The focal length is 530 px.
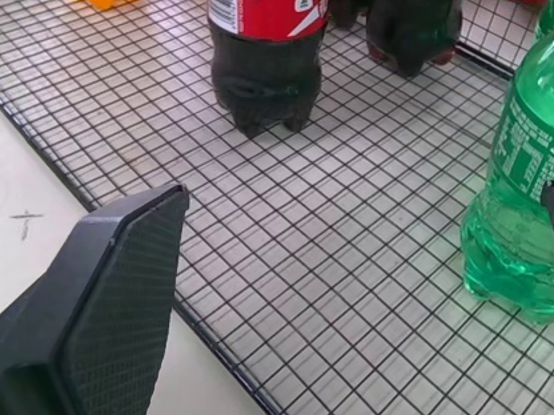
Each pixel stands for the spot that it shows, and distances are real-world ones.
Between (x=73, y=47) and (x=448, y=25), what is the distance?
0.249 metres

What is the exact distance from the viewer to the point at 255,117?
0.291 metres

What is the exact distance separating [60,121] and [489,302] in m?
0.252

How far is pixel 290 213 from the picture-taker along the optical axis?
10.55 inches

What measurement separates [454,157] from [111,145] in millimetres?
195

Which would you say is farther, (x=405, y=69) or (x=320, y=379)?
(x=405, y=69)

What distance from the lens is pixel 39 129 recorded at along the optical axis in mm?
307

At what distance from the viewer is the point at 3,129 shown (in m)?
0.306

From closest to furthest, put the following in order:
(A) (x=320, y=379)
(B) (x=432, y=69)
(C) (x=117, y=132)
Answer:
1. (A) (x=320, y=379)
2. (C) (x=117, y=132)
3. (B) (x=432, y=69)

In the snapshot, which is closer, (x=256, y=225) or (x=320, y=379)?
(x=320, y=379)

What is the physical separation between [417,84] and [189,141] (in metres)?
0.154

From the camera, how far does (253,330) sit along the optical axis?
22.7cm

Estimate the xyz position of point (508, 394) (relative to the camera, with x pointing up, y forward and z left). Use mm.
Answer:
(-75, 209, -93)

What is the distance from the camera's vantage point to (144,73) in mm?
343

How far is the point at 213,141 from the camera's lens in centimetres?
30.2

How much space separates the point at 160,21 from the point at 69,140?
13.2 centimetres

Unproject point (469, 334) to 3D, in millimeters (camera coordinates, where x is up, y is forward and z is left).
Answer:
(-55, 226, -83)

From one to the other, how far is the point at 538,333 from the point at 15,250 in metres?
0.238

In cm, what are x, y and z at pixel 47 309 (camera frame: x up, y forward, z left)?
(-1.2, 6.5, 2.7)

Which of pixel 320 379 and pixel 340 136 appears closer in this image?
pixel 320 379

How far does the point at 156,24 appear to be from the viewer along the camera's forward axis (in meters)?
0.381

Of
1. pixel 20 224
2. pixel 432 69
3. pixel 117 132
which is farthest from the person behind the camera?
pixel 432 69

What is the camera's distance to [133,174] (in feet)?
0.932
